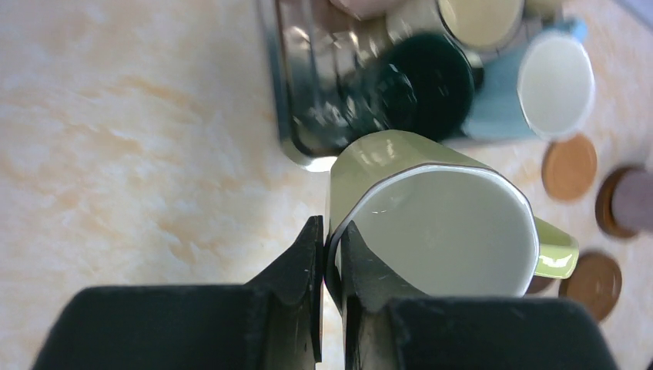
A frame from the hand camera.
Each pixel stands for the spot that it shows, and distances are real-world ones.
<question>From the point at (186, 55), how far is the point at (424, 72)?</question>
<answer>They're about 8.0 inches apart.</answer>
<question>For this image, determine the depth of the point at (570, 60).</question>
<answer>Somewhere near 10.5 inches.</answer>
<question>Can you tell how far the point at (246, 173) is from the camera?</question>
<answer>Looks like 12.1 inches.</answer>
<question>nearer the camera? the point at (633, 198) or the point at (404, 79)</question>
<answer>It looks like the point at (404, 79) is nearer.</answer>
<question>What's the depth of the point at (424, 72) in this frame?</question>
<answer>It's about 11.0 inches away.</answer>
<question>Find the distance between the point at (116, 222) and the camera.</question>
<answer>Approximately 11.0 inches.</answer>
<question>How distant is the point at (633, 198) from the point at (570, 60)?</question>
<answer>Just about 11.0 inches.</answer>
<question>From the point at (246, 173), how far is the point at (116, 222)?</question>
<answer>That's roughly 4.5 inches.</answer>
